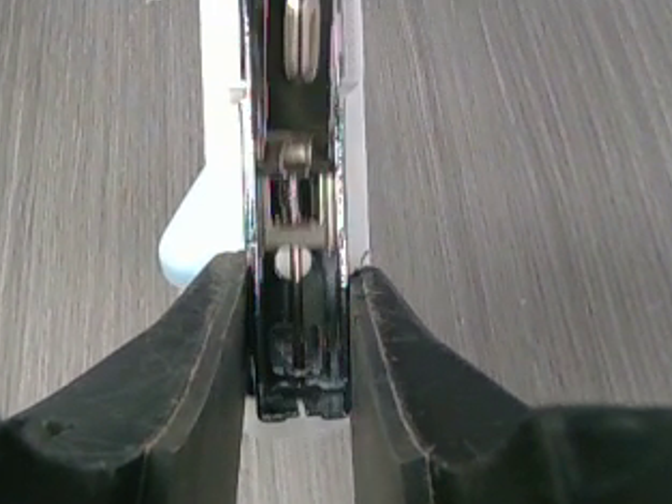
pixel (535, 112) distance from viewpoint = 14.9 inches
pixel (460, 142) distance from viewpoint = 14.8 inches
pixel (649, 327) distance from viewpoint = 13.2 inches
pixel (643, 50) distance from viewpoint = 15.2 inches
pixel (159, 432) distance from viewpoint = 3.0 inches
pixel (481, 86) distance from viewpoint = 15.2 inches
